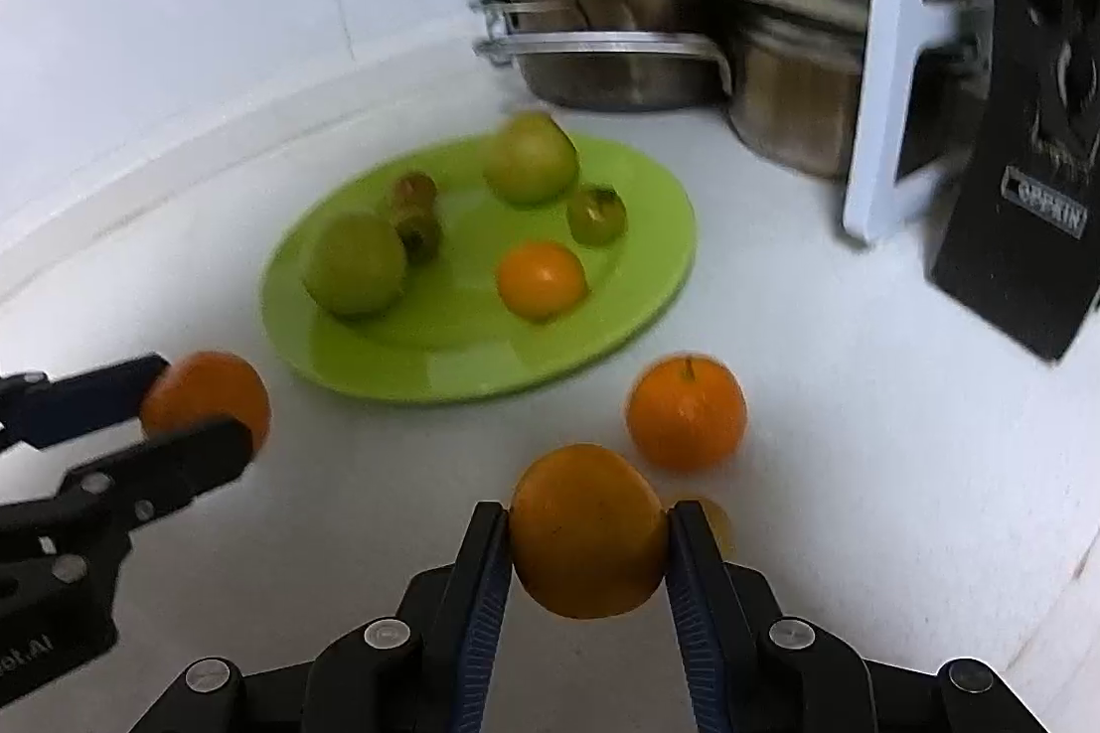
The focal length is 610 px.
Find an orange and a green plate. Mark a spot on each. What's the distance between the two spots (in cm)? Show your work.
Orange: pixel (586, 528), depth ≈ 10.8 cm
Green plate: pixel (448, 345), depth ≈ 25.8 cm
Difference across the image ≈ 6.9 cm
Depth difference = 25.8 - 10.8 = 15.0 cm
Total distance = sqrt(difference across the image^2 + depth difference^2) = sqrt(6.9^2 + 15.0^2) = 16.5 cm
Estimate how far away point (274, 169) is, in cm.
42.9
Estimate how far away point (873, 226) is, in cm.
26.9
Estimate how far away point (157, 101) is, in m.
0.39
